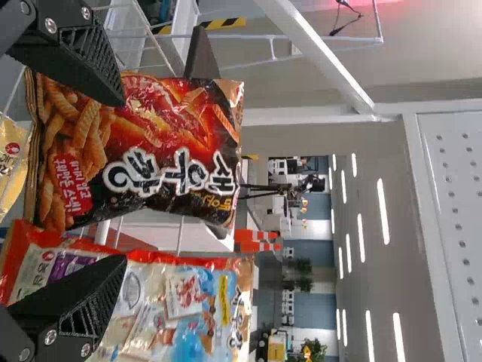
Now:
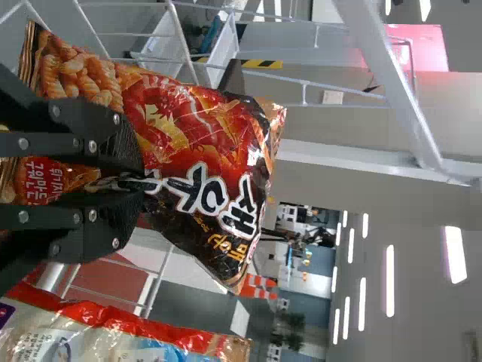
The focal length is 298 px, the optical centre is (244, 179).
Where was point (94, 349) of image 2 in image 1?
[152, 277]
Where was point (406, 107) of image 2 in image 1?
[334, 74]
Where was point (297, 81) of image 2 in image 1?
[263, 36]
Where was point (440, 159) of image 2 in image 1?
[371, 105]
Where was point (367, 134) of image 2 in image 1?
hidden
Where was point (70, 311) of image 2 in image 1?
[131, 256]
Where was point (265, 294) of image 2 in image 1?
[270, 246]
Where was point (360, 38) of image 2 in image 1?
[289, 34]
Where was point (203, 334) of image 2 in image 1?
[220, 259]
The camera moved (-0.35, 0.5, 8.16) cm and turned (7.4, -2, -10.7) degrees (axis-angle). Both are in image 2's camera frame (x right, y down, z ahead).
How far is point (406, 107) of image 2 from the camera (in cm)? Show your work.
In image 1: (334, 74)
Lens distortion: small
With the camera's turn undone = (334, 74) rotated by (-7.4, 2, 10.7) degrees = (356, 133)
Shift in x = 356 - 406 = -50 px
Pixels from centre = 356 - 244 = 112 px
Depth = (focal length * move right - pixels from centre * move ahead) / shift = (298 * (-0.35) - 112 * 8.16) / (-50) = (-104.3 - 913.92) / (-50) = -1018.22 / (-50) = 20.4 cm
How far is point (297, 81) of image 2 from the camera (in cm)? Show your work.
In image 1: (263, 36)
Lens distortion: small
With the camera's turn undone = (263, 36) rotated by (-7.4, 2, 10.7) degrees = (294, 87)
Shift in y = 87 - 81 = 6 px, too small to triangulate
Estimated depth ~ 151.2 cm
